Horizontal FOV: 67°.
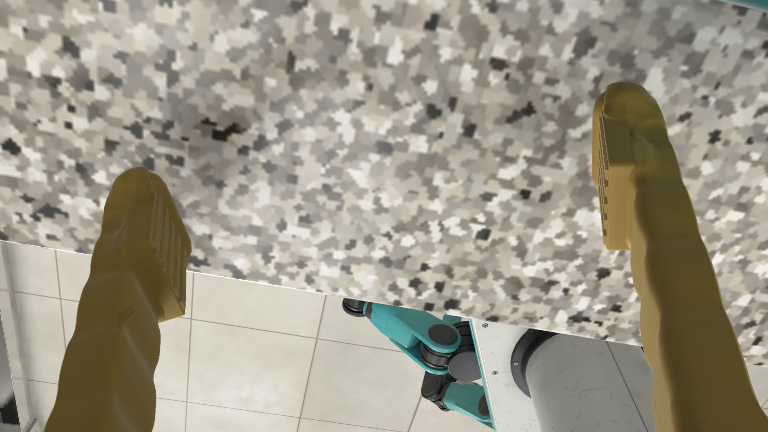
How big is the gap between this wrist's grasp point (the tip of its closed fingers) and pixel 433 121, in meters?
0.027

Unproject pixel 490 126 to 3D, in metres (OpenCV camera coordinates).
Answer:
(0.035, -0.029, 0.189)

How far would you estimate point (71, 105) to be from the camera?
0.184 m

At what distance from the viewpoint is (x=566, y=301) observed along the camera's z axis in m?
0.228

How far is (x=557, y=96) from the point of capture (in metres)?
0.183

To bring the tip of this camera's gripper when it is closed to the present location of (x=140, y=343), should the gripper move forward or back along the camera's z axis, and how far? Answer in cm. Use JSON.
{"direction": "back", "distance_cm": 4.8}

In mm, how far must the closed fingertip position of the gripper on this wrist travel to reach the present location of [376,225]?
37

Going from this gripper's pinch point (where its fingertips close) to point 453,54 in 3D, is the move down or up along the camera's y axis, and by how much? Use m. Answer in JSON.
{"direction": "up", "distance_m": 0.036}

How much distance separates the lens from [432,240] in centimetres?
21.3

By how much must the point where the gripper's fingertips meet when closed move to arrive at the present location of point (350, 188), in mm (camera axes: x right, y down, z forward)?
(-10, 4, 24)

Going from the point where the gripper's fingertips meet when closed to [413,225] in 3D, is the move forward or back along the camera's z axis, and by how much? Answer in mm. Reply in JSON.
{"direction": "forward", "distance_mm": 33}

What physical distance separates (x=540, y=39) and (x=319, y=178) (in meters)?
0.084

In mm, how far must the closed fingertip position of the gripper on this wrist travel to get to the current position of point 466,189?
39

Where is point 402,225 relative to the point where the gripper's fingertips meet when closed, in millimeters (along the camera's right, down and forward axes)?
(8, 17, 33)

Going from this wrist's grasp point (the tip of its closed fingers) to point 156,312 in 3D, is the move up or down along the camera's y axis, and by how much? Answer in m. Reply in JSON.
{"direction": "down", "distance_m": 0.038}

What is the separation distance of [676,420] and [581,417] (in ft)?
2.246

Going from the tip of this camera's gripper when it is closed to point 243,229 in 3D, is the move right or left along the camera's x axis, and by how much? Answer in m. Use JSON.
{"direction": "left", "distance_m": 0.049}

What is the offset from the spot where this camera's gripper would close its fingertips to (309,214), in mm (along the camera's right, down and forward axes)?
(-25, 13, 30)

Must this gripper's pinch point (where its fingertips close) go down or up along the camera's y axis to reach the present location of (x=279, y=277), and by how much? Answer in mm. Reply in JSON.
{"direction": "down", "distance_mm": 37}

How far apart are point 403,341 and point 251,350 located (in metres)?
0.618
